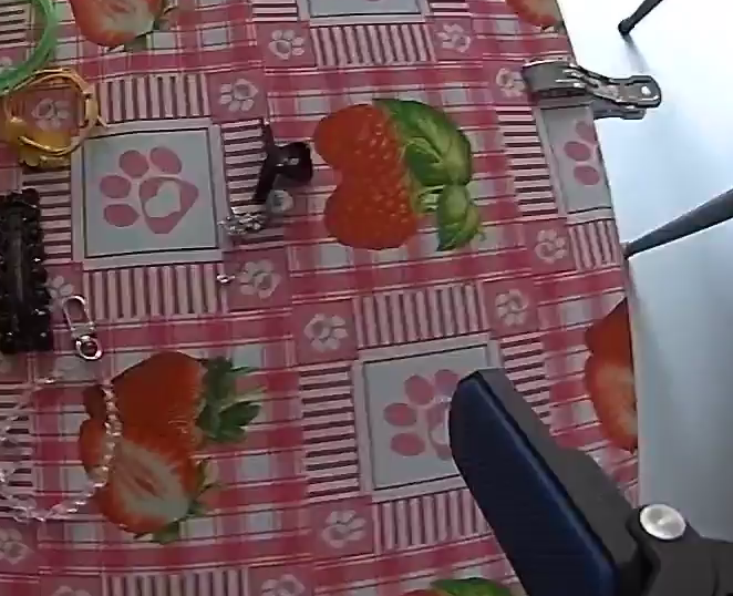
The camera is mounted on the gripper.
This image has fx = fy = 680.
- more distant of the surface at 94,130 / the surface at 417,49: the surface at 417,49
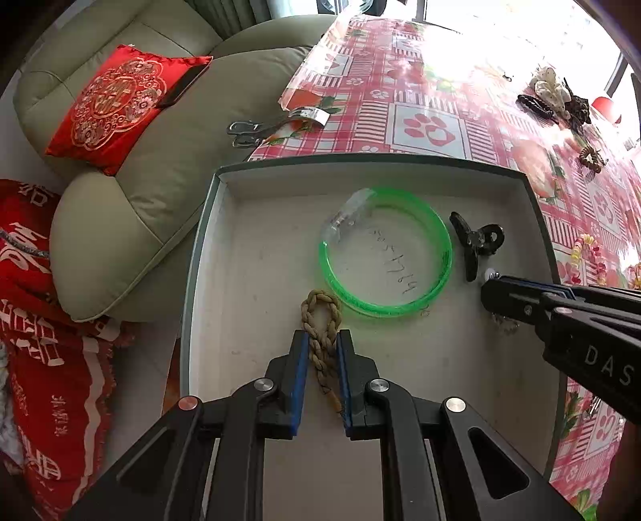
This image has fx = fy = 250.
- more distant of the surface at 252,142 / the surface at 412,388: the surface at 252,142
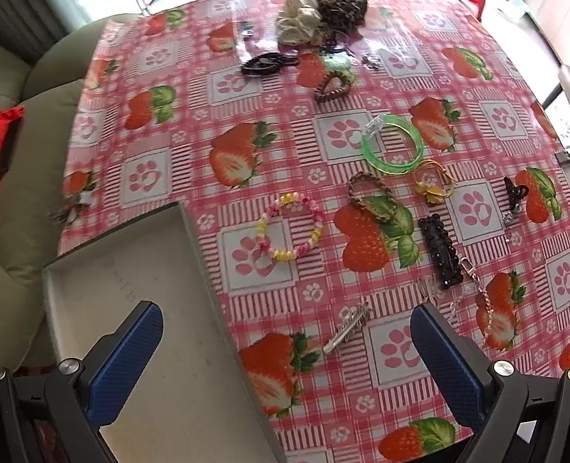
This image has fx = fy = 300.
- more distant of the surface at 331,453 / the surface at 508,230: the surface at 508,230
